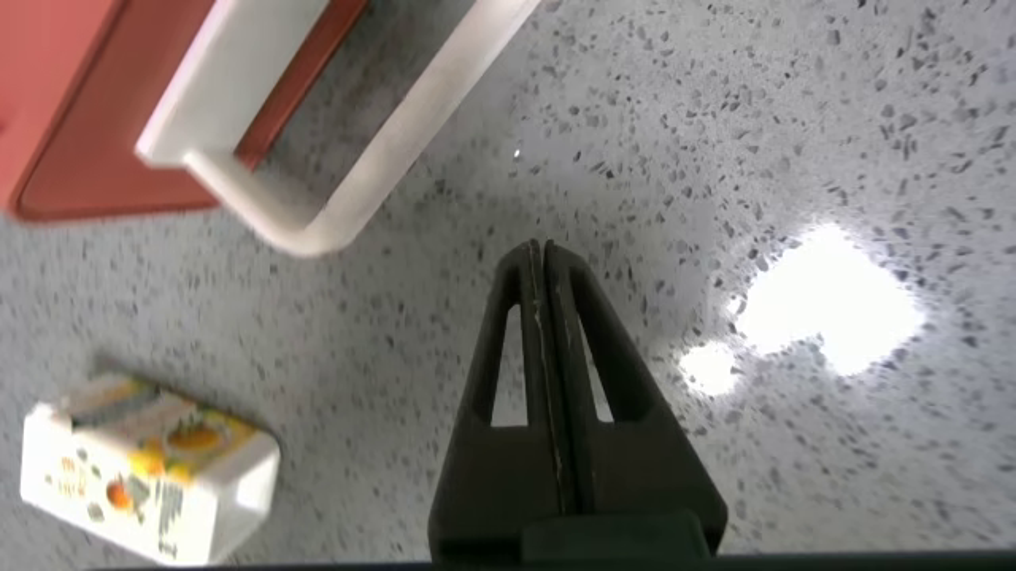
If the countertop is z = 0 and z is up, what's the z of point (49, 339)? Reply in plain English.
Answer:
Its height is 0.0 centimetres.
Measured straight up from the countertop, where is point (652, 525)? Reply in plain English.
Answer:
Its height is 11.5 centimetres.
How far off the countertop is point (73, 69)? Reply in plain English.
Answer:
Its height is 7.9 centimetres.
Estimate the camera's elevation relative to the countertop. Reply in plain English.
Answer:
It's 17.1 centimetres up.
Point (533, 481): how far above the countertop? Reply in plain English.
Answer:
It's 10.9 centimetres up.
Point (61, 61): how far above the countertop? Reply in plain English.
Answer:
It's 7.9 centimetres up.
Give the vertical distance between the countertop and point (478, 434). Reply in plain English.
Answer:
It's 10.3 centimetres up.
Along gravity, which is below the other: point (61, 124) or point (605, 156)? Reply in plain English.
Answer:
Point (605, 156) is lower.
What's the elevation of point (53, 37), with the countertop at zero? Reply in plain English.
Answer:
Its height is 7.8 centimetres.
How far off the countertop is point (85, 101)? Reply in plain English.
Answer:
It's 7.5 centimetres up.
